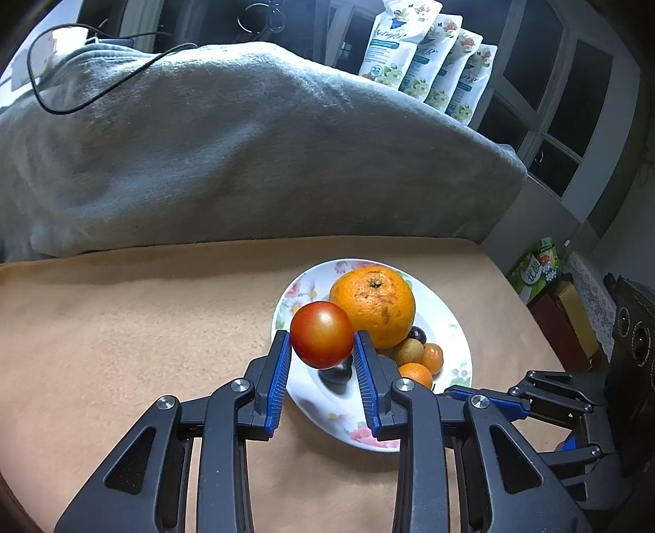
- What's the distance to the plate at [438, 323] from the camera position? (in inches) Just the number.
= 9.1
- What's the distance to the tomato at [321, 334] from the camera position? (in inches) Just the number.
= 4.3
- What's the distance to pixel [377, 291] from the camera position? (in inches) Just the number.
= 7.3
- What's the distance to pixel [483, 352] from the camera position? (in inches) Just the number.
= 9.6
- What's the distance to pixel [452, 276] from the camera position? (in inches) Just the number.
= 12.6
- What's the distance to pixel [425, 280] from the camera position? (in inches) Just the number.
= 11.7
